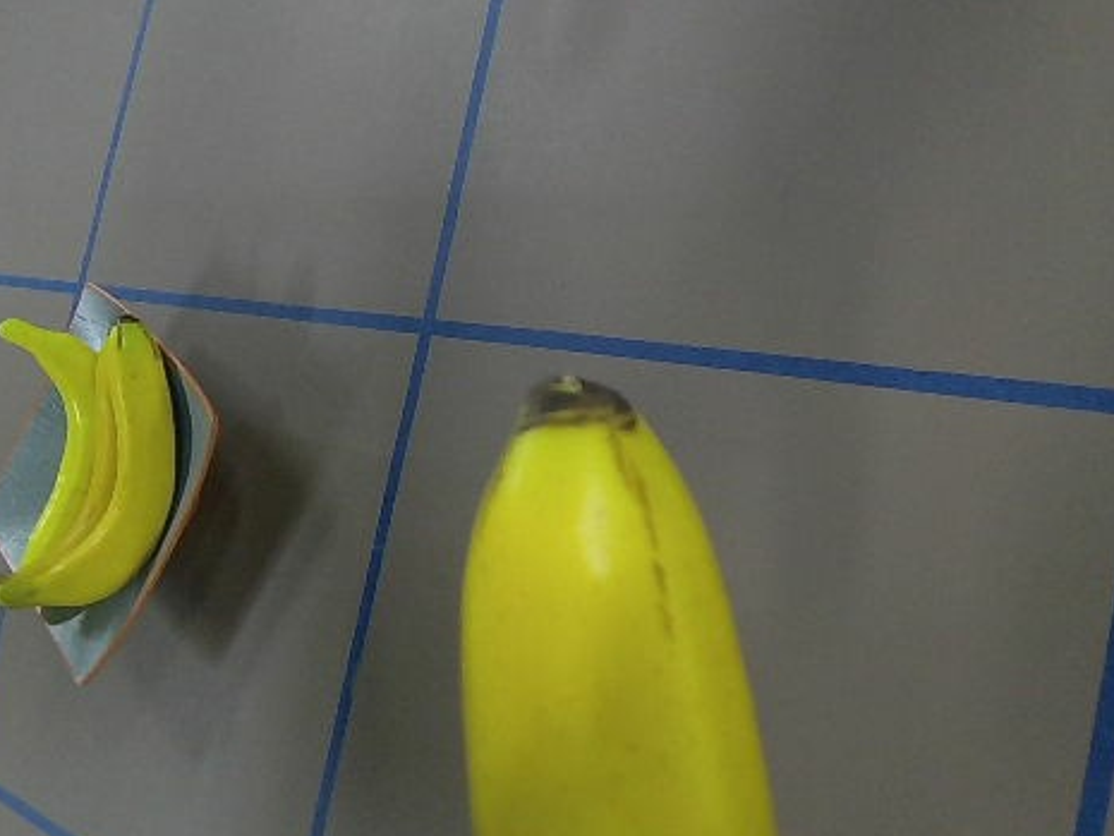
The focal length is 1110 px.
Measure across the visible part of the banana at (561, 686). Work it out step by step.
Physical span ≈ 3.7 cm
Edge pixels: (462, 699), (743, 665)
Span in pixels = √((743 - 462)² + (699 - 665)²) = 283 px
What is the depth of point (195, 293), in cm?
82.2
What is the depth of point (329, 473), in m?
0.704
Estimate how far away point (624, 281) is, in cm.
59.5
